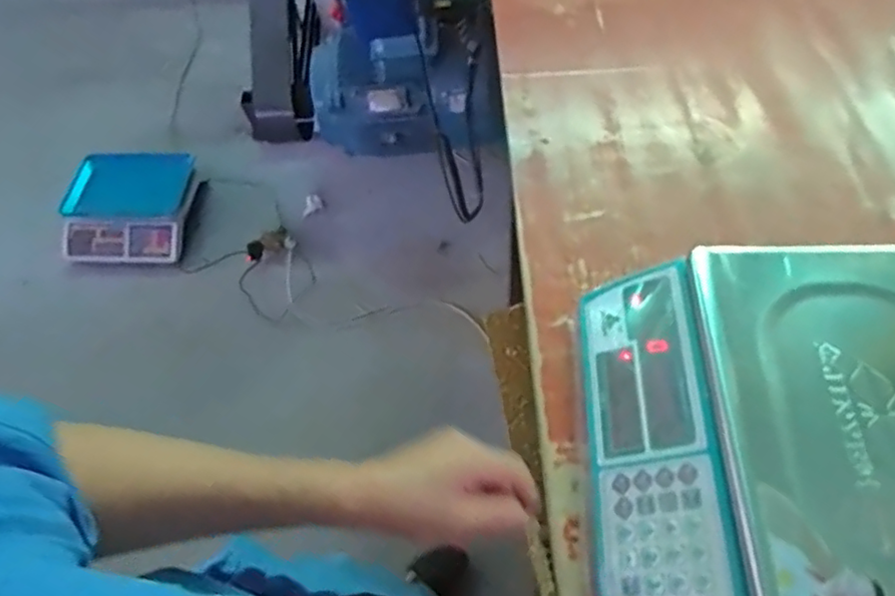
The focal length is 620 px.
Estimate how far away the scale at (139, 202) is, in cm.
167.6
